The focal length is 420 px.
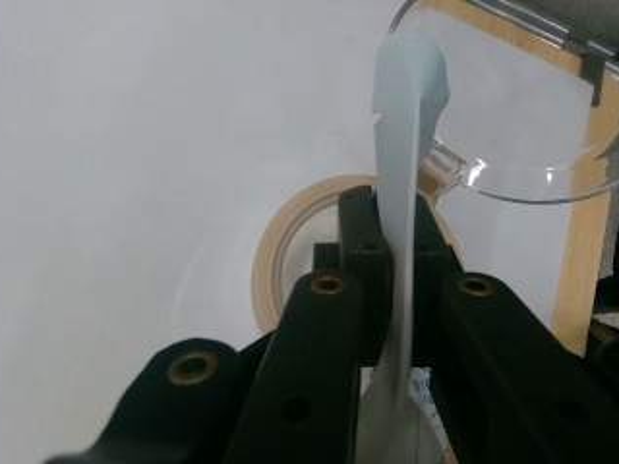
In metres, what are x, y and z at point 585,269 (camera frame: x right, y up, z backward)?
(0.196, -0.027, -0.280)

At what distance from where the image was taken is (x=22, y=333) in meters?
0.222

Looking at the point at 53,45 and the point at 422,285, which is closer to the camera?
the point at 422,285

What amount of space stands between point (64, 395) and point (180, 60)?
0.641ft

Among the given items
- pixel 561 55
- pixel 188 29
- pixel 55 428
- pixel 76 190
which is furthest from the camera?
pixel 561 55

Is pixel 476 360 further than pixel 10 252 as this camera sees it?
No

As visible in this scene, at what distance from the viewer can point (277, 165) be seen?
0.844ft

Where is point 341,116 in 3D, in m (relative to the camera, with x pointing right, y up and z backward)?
(0.021, 0.075, -0.270)

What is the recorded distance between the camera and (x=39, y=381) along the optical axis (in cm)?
21.9

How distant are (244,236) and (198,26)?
0.137 m

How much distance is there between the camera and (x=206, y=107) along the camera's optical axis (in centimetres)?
25.8

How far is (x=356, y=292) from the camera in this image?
76mm

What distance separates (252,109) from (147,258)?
0.352 feet

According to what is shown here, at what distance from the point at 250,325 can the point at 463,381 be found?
18.1 centimetres

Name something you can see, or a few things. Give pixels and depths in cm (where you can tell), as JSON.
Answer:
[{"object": "clear plastic bowl", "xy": [561, 116]}, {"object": "beige tape roll", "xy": [279, 254], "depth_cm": 15.4}]

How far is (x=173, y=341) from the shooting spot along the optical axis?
23.1 centimetres

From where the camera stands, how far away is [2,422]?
214 mm

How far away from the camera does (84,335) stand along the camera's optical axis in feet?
0.740
